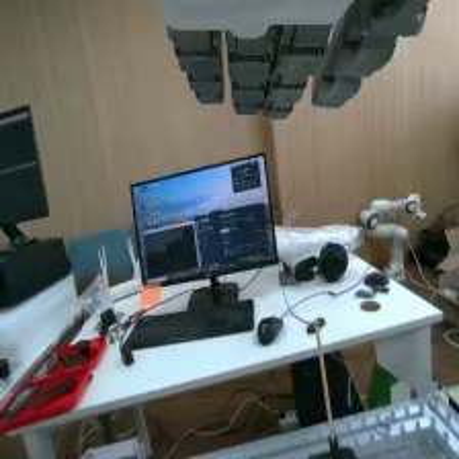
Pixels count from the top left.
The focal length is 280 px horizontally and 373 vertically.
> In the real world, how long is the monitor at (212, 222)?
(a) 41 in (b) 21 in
b
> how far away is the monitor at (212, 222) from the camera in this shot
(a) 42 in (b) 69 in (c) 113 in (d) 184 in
a
